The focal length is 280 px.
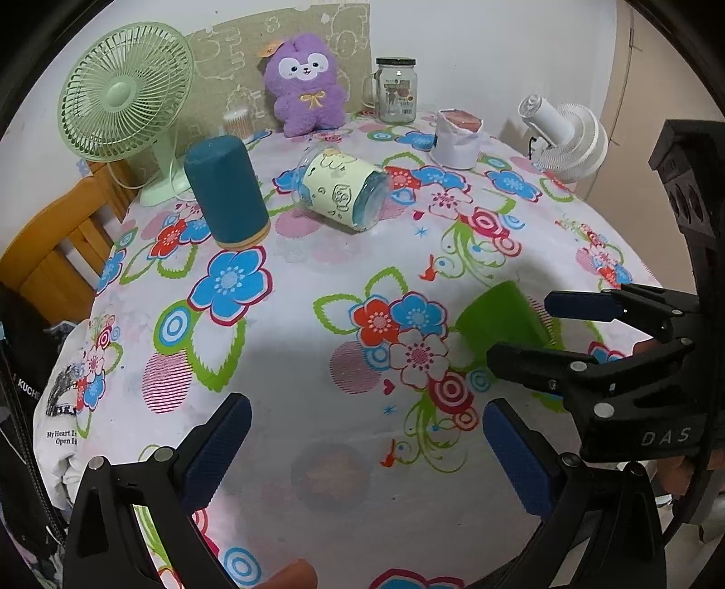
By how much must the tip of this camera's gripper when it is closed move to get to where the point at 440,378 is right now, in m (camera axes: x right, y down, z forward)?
(0.049, 0.006, 0.044)

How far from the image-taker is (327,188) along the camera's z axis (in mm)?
218

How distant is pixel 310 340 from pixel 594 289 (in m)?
0.274

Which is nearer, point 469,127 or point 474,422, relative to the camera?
point 474,422

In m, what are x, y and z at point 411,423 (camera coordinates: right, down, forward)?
(0.028, 0.065, 0.159)

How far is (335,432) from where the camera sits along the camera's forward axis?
15.8cm

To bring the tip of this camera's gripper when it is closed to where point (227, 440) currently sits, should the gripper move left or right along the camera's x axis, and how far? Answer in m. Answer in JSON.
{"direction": "left", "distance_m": 0.050}

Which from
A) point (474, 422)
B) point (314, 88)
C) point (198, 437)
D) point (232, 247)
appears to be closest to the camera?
point (198, 437)

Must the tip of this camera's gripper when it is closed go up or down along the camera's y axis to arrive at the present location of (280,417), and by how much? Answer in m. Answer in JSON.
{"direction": "down", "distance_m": 0.030}

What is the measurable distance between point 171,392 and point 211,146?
206 millimetres

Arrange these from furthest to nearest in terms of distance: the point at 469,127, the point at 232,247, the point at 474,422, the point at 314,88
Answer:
the point at 314,88 > the point at 469,127 > the point at 232,247 > the point at 474,422

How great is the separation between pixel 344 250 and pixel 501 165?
0.304 m

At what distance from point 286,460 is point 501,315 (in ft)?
0.497

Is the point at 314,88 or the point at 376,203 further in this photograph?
the point at 314,88

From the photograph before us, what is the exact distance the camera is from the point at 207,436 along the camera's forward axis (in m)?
0.075

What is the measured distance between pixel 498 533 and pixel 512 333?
0.123 m

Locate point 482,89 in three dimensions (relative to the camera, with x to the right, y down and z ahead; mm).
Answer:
(324, -630, 530)

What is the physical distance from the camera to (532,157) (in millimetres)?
591

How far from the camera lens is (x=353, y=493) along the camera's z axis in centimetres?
13.7

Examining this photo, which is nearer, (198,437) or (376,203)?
(198,437)

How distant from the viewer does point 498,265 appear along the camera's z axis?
0.227 m

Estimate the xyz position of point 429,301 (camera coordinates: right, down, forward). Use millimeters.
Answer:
(49, -11, 208)

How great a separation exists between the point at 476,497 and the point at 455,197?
289mm

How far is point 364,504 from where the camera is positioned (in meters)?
0.133

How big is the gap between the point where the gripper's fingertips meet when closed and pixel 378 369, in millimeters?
51

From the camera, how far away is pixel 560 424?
5.80 inches

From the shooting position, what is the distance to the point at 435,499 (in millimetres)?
132
